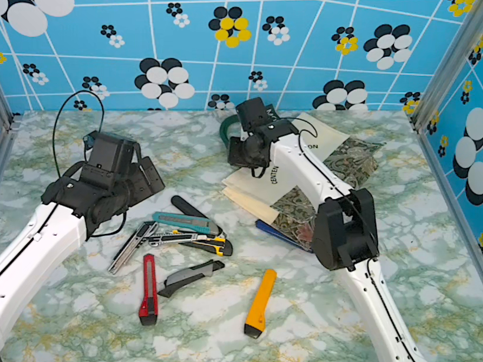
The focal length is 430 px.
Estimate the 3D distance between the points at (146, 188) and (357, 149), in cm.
60.3
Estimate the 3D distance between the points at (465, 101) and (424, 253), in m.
0.402
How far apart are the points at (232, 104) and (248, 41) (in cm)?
20.7
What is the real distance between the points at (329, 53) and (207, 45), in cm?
31.2
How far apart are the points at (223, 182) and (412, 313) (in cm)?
48.3
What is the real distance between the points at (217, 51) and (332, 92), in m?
0.352
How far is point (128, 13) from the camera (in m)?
1.025
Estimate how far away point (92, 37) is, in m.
1.074
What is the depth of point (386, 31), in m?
1.054
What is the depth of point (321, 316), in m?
0.880
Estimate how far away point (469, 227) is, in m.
1.065
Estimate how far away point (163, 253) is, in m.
0.970
